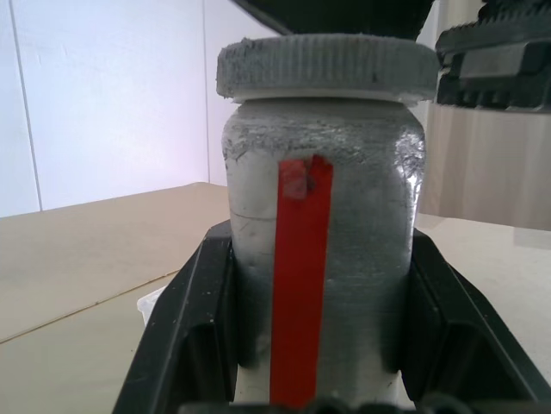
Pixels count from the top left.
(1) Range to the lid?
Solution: 6 centimetres
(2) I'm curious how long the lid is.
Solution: 4 centimetres
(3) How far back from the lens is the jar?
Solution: 6 centimetres
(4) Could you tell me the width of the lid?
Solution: 1 centimetre
